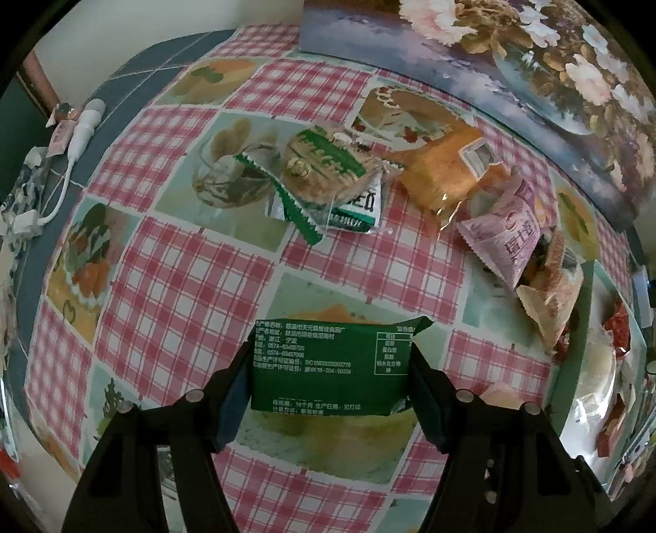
distance camera to the flat green packet at x=332, y=365 ... 10 centimetres
distance camera to the spot at x=443, y=413 ... 7 centimetres
distance camera to the spot at x=292, y=66 ... 21 centimetres
distance camera to the spot at x=510, y=247 ... 13 centimetres
distance camera to the spot at x=449, y=264 ... 16 centimetres
distance camera to the spot at x=198, y=395 ... 7 centimetres
deeper of the spot at x=379, y=351 and the spot at x=200, y=152 ... the spot at x=200, y=152
